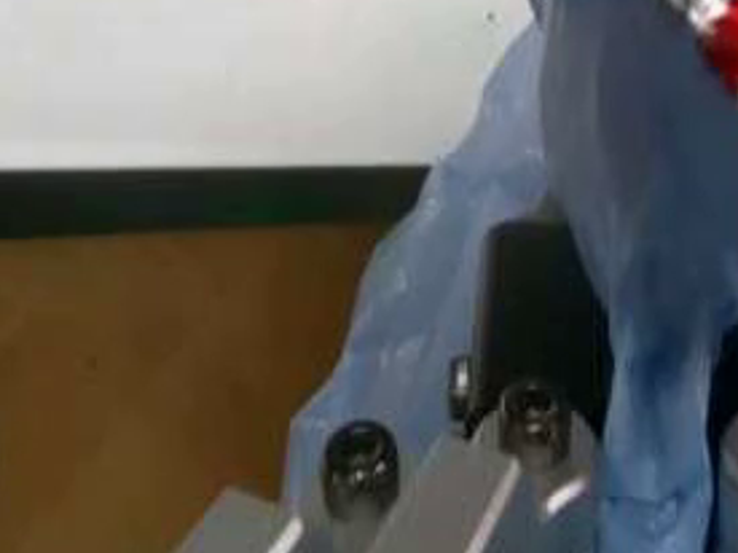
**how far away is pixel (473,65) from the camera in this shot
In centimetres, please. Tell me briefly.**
About 23.2 cm from the camera.

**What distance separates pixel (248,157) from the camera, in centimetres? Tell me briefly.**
Close to 20.5 cm.

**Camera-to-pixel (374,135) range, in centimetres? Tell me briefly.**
Roughly 21.6 cm.

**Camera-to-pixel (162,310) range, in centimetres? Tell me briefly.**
Its depth is about 104.1 cm.

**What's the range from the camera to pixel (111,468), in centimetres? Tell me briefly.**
96.0 cm or so.

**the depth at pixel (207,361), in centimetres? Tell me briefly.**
Estimated at 103.1 cm.

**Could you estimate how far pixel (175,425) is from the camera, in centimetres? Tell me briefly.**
Around 99.3 cm.

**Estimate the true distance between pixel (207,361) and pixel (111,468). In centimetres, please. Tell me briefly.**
Around 13.1 cm.

